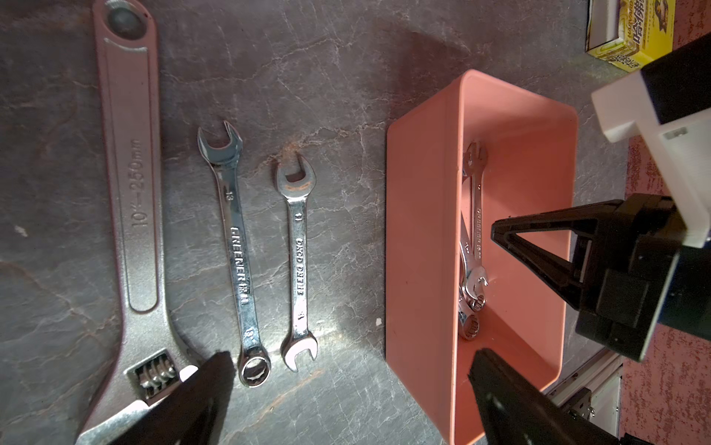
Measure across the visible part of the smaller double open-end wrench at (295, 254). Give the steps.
Actual size ≈ 12.3 cm
Edges: (295, 181), (297, 354)
Size in the image = √((297 - 295)² + (354 - 181)²) = 173 px
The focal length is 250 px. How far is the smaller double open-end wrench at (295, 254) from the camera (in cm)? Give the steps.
Depth = focal length × actual size / size in the image = 250 × 12.3 / 173 = 17.8 cm
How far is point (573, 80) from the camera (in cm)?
38.8
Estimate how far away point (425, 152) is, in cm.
17.4
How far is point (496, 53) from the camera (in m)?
0.293
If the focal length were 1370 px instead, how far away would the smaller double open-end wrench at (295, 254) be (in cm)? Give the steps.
Depth = focal length × actual size / size in the image = 1370 × 12.3 / 173 = 97.4 cm
